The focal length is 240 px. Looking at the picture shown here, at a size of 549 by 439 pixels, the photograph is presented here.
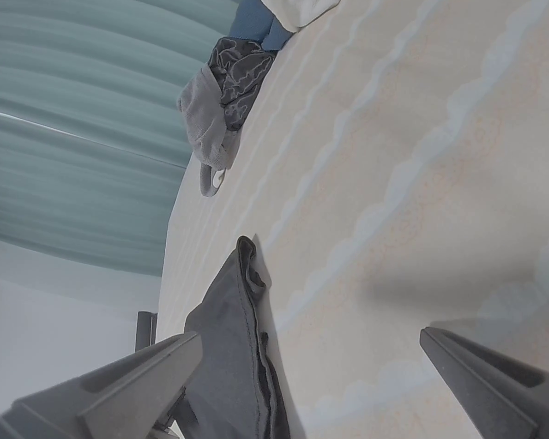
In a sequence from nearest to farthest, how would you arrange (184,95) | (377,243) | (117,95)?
(377,243)
(184,95)
(117,95)

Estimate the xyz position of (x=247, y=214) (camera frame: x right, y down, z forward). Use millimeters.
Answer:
(-33, -6, 301)

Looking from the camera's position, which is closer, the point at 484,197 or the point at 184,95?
the point at 484,197

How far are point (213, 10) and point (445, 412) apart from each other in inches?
66.81

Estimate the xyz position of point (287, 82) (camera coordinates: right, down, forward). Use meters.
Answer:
(0.014, -0.181, 0.290)

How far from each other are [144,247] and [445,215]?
271.5cm

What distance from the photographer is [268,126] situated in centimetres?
30.9

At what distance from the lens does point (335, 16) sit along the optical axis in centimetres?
21.8

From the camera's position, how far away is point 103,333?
2.317m

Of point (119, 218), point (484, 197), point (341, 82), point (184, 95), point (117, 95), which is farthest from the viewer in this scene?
point (119, 218)

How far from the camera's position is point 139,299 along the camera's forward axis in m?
2.486

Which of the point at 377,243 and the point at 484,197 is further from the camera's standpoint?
the point at 377,243

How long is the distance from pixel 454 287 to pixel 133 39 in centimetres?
176.9

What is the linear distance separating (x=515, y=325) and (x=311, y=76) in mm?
265

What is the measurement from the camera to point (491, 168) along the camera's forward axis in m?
0.071

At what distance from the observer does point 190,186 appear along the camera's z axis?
0.997 meters

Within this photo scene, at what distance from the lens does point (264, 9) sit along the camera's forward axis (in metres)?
0.287

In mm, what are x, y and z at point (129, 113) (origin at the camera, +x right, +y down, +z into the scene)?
(-1005, -705, 1436)

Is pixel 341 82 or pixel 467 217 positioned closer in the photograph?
pixel 467 217

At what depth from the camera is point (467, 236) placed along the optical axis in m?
0.077

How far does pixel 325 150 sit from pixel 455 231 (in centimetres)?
12.1

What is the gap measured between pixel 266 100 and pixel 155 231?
7.324 feet

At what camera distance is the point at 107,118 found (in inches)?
55.86
